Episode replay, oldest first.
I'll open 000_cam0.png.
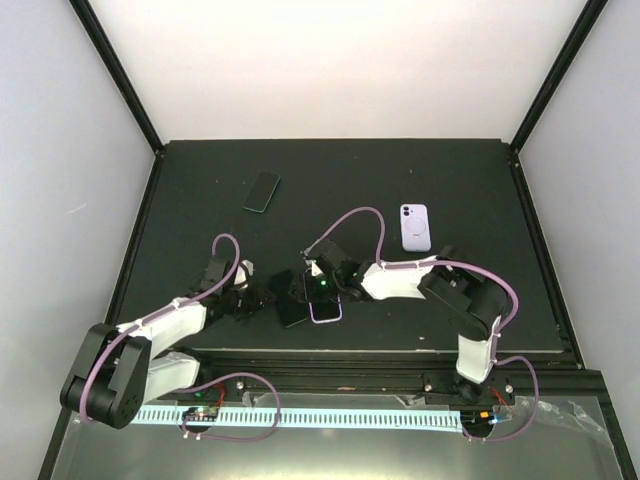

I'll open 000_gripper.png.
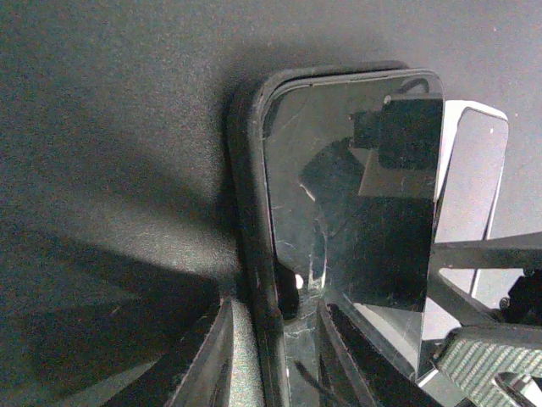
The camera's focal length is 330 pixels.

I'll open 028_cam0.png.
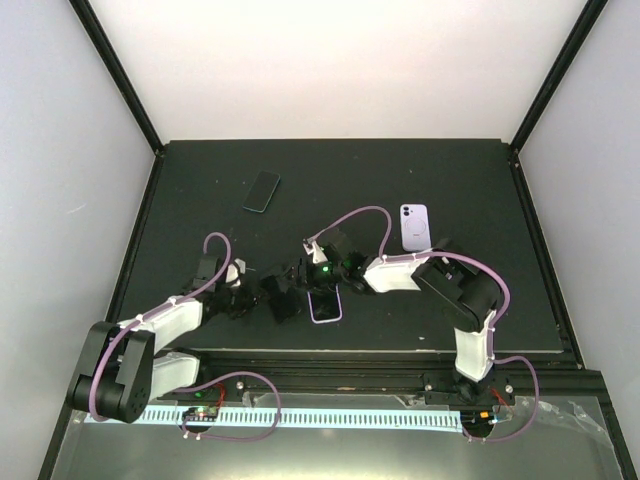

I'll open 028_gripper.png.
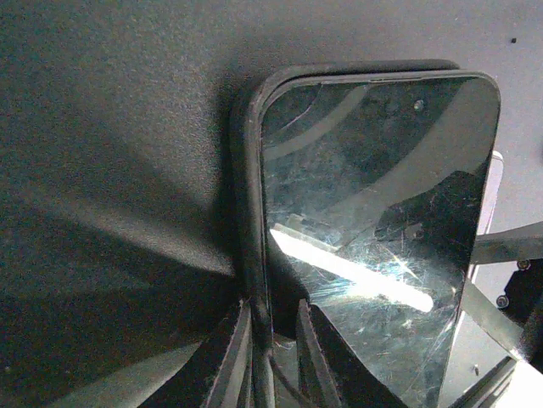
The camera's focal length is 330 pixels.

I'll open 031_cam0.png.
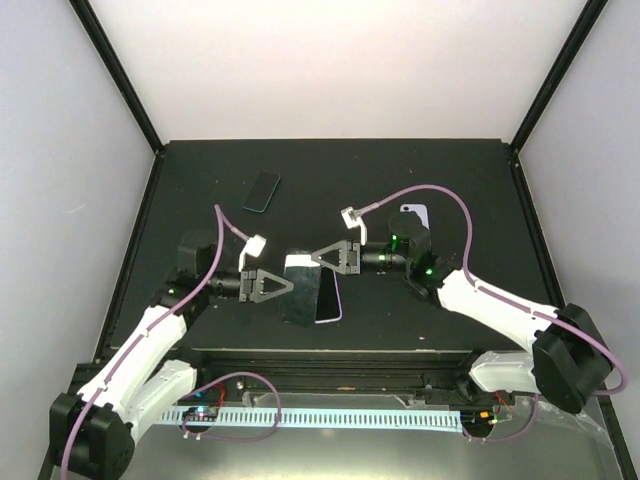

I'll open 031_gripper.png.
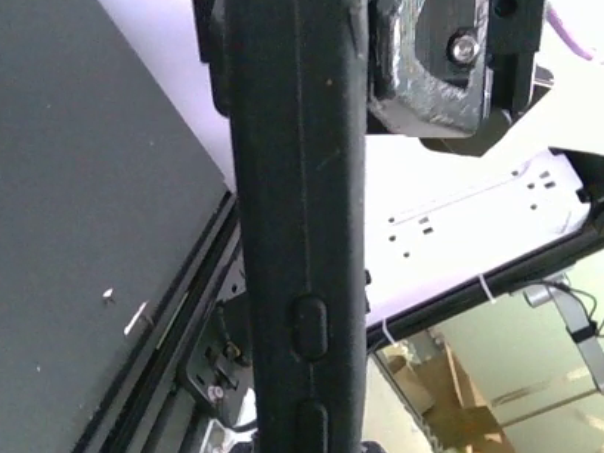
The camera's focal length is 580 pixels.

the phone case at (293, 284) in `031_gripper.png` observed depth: 59 mm.
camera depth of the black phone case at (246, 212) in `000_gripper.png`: 85 mm.
